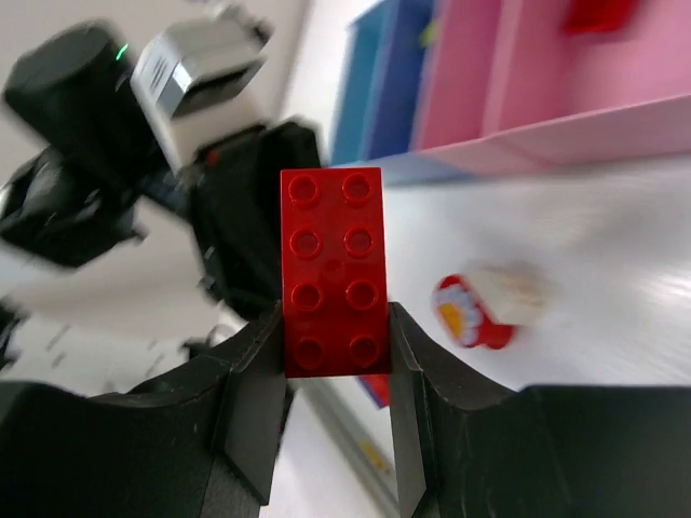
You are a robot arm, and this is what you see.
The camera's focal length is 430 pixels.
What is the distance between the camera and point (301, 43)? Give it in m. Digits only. 0.795
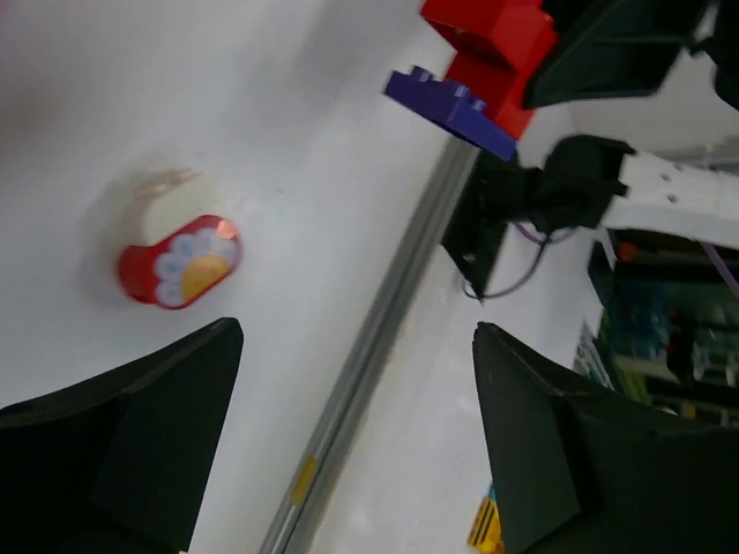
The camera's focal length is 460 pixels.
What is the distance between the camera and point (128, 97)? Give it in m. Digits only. 0.246
